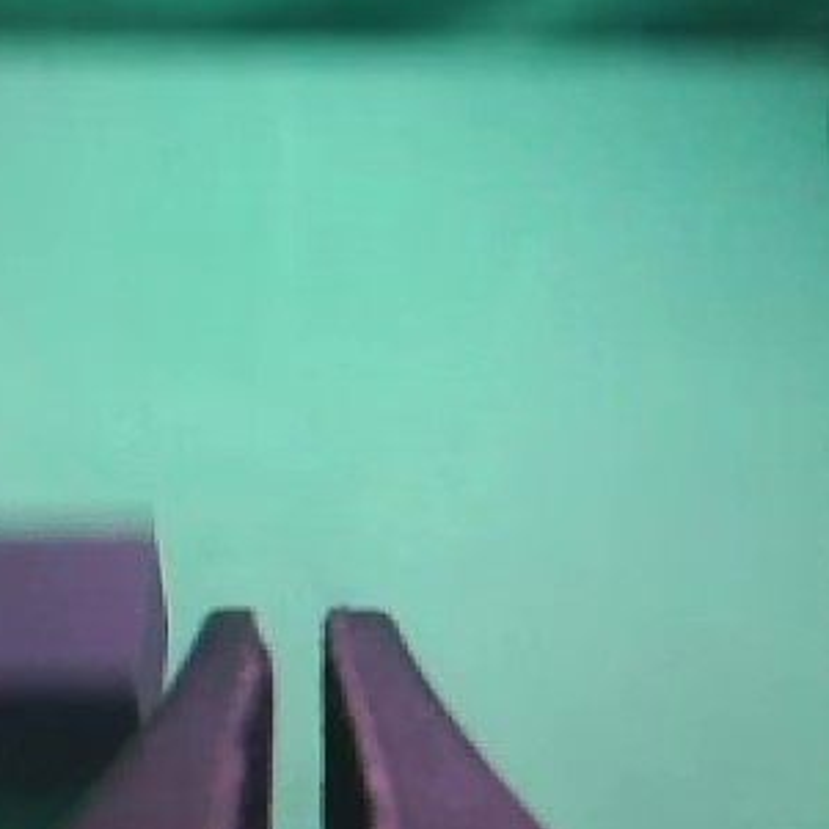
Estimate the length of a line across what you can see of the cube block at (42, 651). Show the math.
Real size ≈ 7.1 cm
Endpoints: (38, 530), (47, 789)
Apparent size = sqrt((47 - 38)^2 + (789 - 530)^2) = 259 px
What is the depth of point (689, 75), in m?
0.67
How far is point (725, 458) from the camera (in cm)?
45.8
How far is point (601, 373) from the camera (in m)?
0.49
